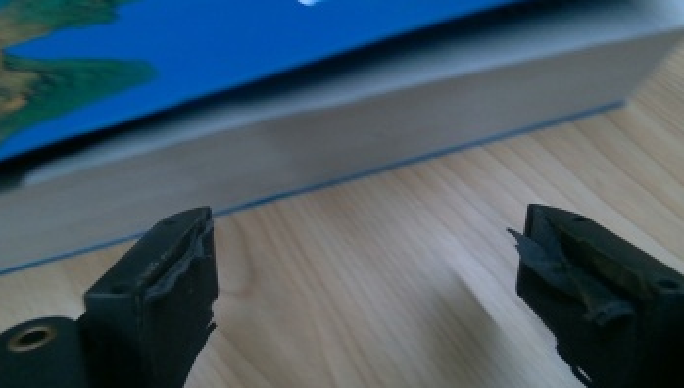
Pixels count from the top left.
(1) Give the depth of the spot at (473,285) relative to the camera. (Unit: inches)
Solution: 4.6 inches from the camera.
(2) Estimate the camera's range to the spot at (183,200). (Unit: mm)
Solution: Somewhere near 111 millimetres.
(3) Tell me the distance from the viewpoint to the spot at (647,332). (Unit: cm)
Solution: Roughly 6.3 centimetres.
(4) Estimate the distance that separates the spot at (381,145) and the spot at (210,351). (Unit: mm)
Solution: Estimated: 72 millimetres.
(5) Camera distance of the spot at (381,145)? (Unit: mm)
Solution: I'd say 125 millimetres.
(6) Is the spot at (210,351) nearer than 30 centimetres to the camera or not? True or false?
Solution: true
